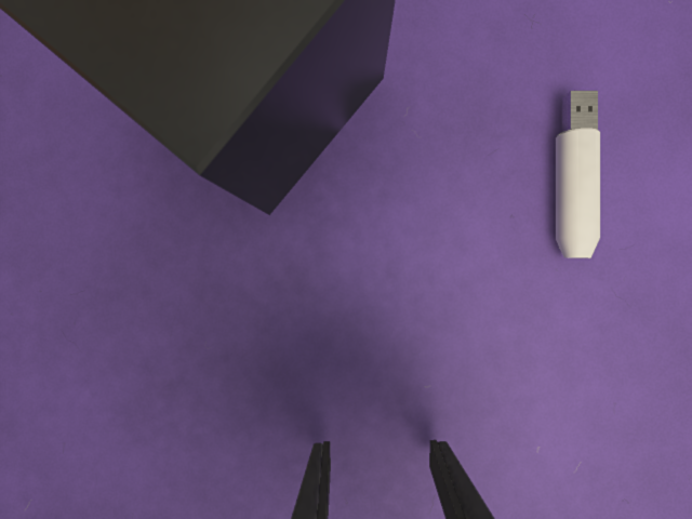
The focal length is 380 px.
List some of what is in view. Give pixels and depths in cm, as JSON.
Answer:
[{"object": "plug", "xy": [577, 175], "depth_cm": 11.4}, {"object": "cube", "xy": [225, 76], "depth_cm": 6.8}]

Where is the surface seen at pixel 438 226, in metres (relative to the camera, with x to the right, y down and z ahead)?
(0.030, -0.011, 0.125)

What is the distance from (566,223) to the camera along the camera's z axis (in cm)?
11.5

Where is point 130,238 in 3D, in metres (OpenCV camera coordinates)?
(-0.072, -0.007, 0.127)

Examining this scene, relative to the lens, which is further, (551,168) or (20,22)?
(551,168)

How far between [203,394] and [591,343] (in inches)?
5.02

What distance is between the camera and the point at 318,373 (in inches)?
4.92

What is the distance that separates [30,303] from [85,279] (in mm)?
20

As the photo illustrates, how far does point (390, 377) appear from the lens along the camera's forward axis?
124mm

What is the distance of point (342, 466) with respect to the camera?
12.4 centimetres

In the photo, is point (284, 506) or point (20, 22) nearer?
point (20, 22)

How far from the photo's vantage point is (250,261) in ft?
0.41

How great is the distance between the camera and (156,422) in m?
0.13

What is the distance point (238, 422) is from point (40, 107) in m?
0.12

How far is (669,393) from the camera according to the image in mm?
122

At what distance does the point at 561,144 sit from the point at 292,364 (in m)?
0.11

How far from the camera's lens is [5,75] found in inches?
5.07
